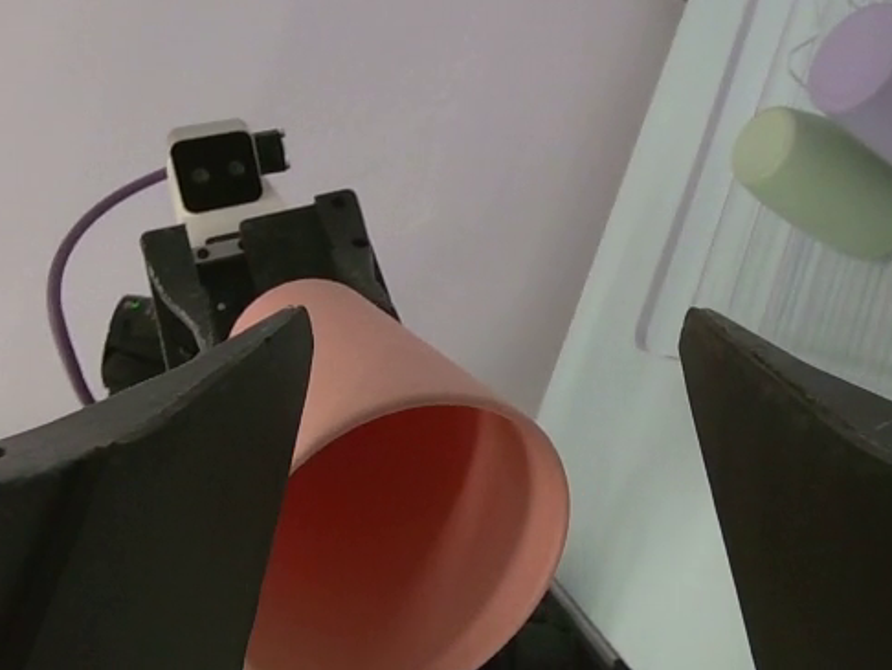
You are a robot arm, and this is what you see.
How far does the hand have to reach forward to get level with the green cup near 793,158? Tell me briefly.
Estimated 0.215 meters.

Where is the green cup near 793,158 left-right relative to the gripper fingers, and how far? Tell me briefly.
0.171 meters to the right, roughly.

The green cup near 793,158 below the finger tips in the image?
No.

